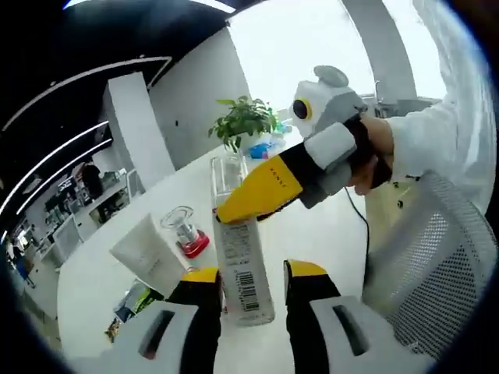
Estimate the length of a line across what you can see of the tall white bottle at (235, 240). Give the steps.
True size ≈ 2.7 cm
Opposite edges: (215, 245), (259, 236)
Apparent size = √((259 - 215)² + (245 - 236)²) = 45 px
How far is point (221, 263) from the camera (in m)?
0.090
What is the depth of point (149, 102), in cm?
229.1
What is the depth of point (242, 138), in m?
0.901
